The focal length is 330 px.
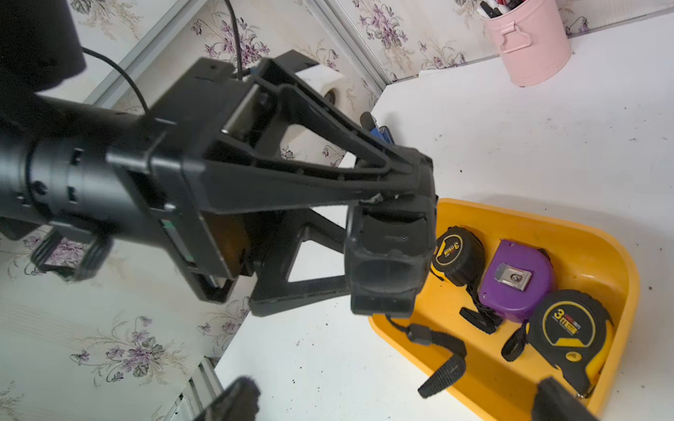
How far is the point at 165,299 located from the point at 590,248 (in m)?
0.683

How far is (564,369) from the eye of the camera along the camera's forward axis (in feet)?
0.742

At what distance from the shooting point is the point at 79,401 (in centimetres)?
62.1

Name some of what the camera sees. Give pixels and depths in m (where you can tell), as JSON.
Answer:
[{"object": "purple tape measure", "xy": [516, 279], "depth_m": 0.291}, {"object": "black tape measure", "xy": [385, 267]}, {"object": "yellow storage box", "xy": [625, 283]}]

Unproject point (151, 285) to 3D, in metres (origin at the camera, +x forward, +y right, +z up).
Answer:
(0.653, -0.326, -0.126)

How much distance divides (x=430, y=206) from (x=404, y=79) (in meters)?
0.746

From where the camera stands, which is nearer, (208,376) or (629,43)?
(629,43)

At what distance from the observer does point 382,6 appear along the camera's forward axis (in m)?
0.669

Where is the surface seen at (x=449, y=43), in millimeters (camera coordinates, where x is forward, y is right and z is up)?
(635, 232, 318)

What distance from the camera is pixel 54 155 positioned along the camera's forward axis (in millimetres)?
155

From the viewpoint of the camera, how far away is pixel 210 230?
13.2cm

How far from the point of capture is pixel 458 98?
569 mm

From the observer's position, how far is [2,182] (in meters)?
0.160

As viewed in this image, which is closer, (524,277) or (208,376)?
(524,277)

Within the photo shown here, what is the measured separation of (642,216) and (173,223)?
0.371 metres

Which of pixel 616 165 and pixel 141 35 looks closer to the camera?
pixel 616 165

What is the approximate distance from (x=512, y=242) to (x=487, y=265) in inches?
1.72

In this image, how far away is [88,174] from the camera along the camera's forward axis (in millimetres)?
152
